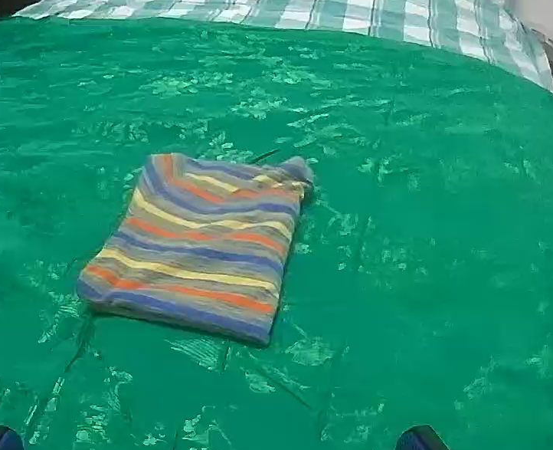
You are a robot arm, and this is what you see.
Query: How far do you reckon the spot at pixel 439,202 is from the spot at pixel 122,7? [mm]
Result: 1262 millimeters
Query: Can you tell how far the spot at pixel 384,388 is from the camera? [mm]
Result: 400 millimeters
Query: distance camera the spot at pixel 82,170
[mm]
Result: 623 millimeters
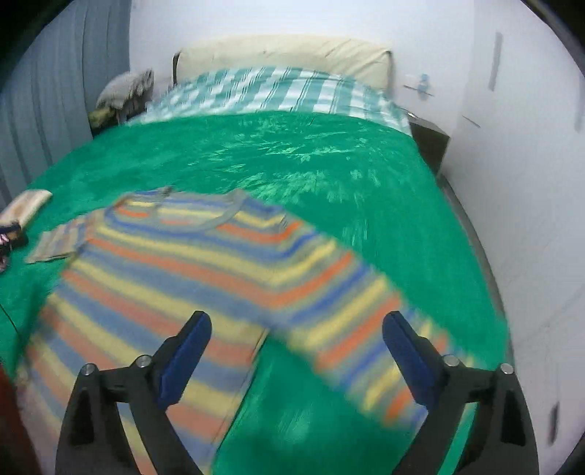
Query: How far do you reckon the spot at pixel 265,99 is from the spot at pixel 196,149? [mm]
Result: 697 millimeters
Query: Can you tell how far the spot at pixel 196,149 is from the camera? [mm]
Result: 557 millimeters
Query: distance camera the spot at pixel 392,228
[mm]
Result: 343 millimeters
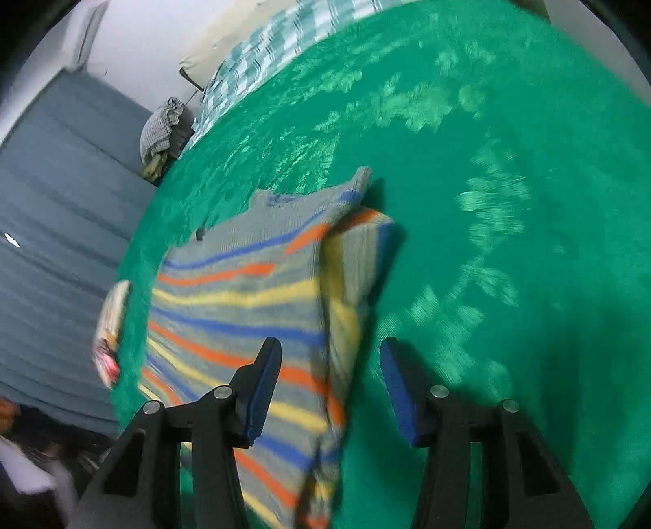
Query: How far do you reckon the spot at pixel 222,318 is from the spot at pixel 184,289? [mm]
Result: 134 millimeters
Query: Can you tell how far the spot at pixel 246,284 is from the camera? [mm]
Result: 206 millimeters
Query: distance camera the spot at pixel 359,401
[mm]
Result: 118 millimeters
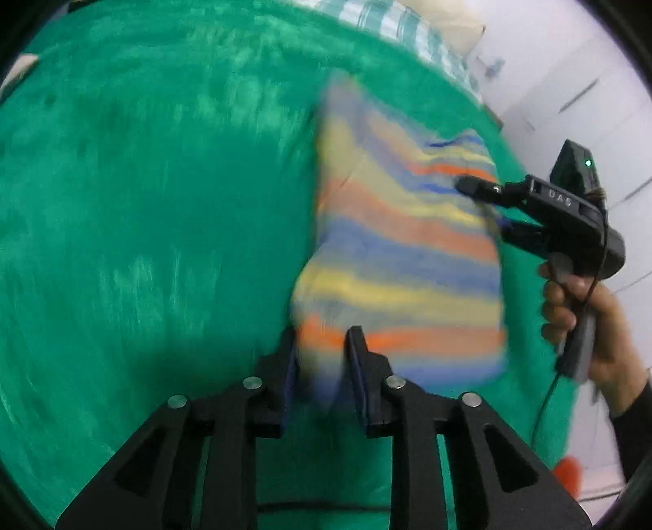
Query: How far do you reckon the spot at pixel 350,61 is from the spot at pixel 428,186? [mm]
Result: 241 millimeters
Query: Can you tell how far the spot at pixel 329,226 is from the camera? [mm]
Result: 134 millimeters
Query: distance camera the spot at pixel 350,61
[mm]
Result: 260 millimeters
